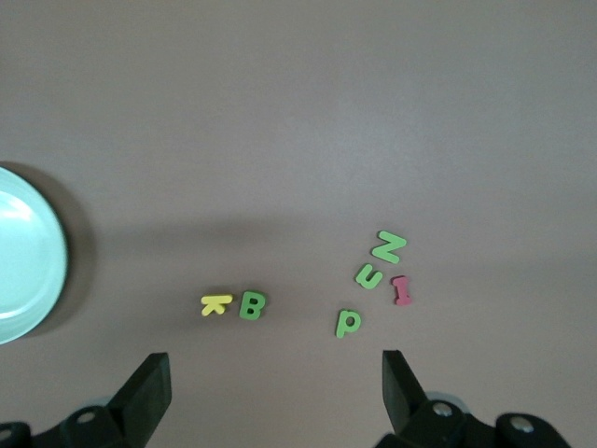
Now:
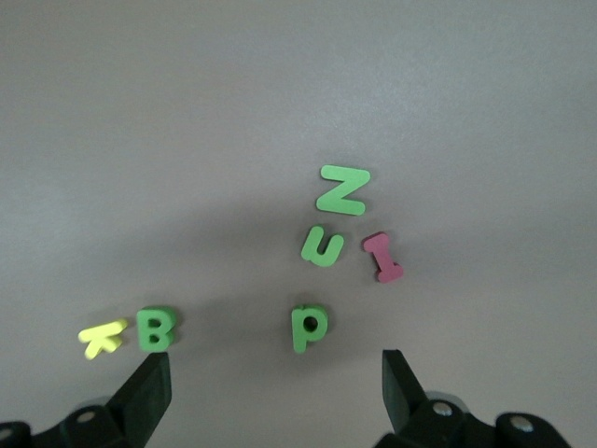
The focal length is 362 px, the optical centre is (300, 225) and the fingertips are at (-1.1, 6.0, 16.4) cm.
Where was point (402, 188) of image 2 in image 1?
[422, 253]
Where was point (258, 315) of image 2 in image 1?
[319, 310]
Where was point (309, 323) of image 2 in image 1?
[349, 321]
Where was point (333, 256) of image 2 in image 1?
[374, 283]
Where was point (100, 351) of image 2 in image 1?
[212, 312]
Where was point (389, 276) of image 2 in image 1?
[403, 302]
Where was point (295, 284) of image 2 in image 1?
[346, 295]
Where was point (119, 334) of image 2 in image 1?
[227, 304]
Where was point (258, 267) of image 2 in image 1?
[327, 280]
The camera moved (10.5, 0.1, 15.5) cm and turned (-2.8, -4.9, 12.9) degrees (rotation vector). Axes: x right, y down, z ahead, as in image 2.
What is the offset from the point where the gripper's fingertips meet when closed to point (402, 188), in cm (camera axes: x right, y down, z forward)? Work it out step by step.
Match in image 1: (422, 253)
Lens distortion: small
Without the rotation = (422, 253) rotated by (2.8, 4.9, -12.9) degrees = (459, 204)
Disparity in x = 459 - 402 = 57 px
Pixels from centre = 459 - 300 = 159 px
Depth = (focal length × move right - pixels from centre × move ahead) / disparity = (362 × 10.5 - 159 × 15.5) / 57 = (3801 - 2464.5) / 57 = 1336.5 / 57 = 23.4 cm
Right of the camera = (x - centre x) × depth / focal length = (402 - 300) × 23.4 / 362 = 6.6 cm
Down from the camera = (y - centre y) × depth / focal length = (188 - 225) × 23.4 / 362 = -2.4 cm
From the fingertips = (right, down, depth) - fingertips = (6.6, -2.4, 23.4) - (-1.1, 6.0, 16.4) = (7.7, -8.4, 7.0) cm
Between the fingers? no
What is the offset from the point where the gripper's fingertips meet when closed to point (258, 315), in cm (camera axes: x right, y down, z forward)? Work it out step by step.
Match in image 1: (319, 310)
Lens distortion: small
Without the rotation = (319, 310) rotated by (2.8, 4.9, -12.9) degrees = (366, 283)
Disparity in x = 366 - 258 = 108 px
Pixels from centre = 366 - 300 = 66 px
Depth = (focal length × move right - pixels from centre × move ahead) / disparity = (362 × 10.5 - 66 × 15.5) / 108 = (3801 - 1023) / 108 = 2778 / 108 = 25.7 cm
Right of the camera = (x - centre x) × depth / focal length = (258 - 300) × 25.7 / 362 = -3.0 cm
Down from the camera = (y - centre y) × depth / focal length = (315 - 225) × 25.7 / 362 = 6.4 cm
From the fingertips = (right, down, depth) - fingertips = (-3.0, 6.4, 25.7) - (-1.1, 6.0, 16.4) = (-1.9, 0.4, 9.3) cm
Between the fingers? no
